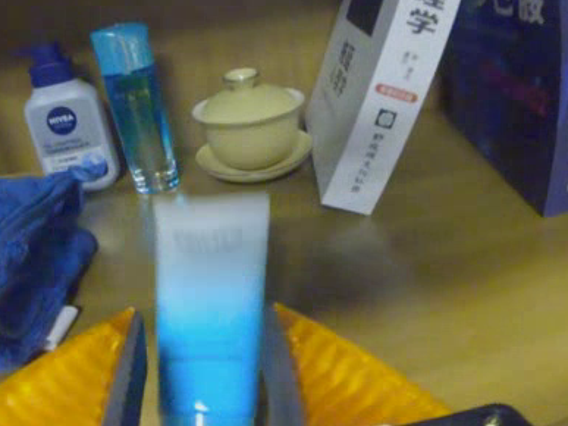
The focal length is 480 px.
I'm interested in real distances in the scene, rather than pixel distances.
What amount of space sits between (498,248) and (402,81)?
0.378 ft

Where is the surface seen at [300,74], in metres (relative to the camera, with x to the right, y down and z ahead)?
(0.016, -0.136, 0.399)

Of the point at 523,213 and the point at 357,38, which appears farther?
the point at 357,38

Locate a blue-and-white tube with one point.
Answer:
(212,316)

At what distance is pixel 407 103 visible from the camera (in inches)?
9.82

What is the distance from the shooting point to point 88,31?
352mm

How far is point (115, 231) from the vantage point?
305 millimetres

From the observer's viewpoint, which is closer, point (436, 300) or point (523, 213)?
point (436, 300)

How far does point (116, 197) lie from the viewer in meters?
0.35

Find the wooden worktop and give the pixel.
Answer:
(502, 290)

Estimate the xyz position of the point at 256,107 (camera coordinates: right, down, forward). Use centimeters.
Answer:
(-1.8, -7.9, 31.1)

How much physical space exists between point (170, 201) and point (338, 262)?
143 millimetres

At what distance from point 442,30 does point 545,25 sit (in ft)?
0.19

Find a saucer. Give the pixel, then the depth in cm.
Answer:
(248, 177), 33.3 cm

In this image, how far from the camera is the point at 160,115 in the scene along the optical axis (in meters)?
0.32

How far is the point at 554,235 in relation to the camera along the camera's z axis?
24.1cm

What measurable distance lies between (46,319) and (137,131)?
0.566 feet

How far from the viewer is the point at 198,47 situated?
375mm

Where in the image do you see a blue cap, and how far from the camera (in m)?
(49, 65), 0.298 m

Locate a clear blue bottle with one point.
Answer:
[134, 105]

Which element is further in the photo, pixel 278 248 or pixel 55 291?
pixel 278 248

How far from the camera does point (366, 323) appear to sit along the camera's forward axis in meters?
0.21
